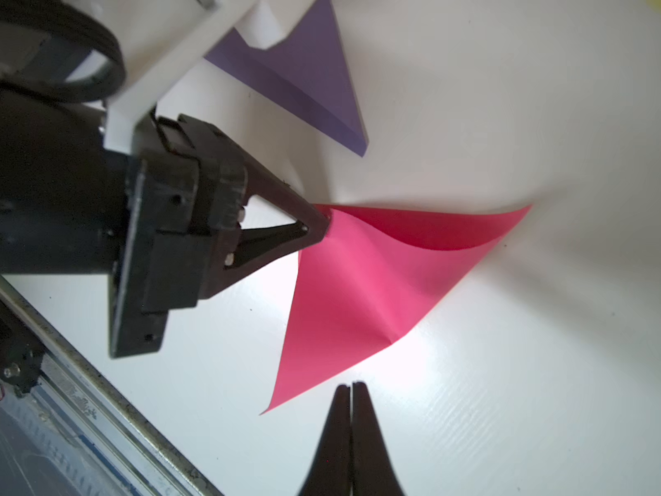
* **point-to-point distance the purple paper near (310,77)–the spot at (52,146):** 125 mm
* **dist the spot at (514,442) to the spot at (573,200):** 131 mm
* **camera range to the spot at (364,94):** 158 mm
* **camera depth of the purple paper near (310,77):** 166 mm
